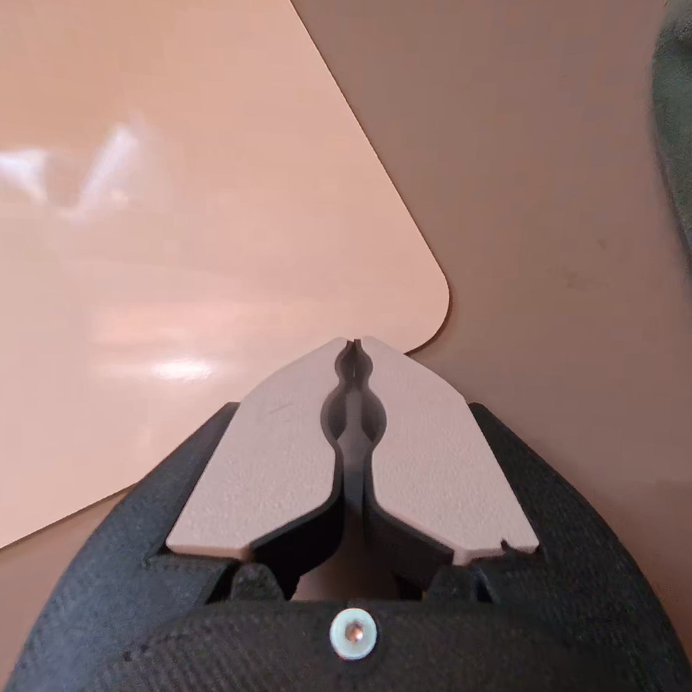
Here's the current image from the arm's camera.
Point (387,22) or point (322,317): which one is farther away from the camera? Answer in a sentence.
The farther one is point (387,22).
Does point (691,564) appear deeper in the image than point (31,390)?
No
Please identify which of point (261,375) and point (76,569) is nearest the camera. Tell me briefly.
Point (76,569), by the look of it.
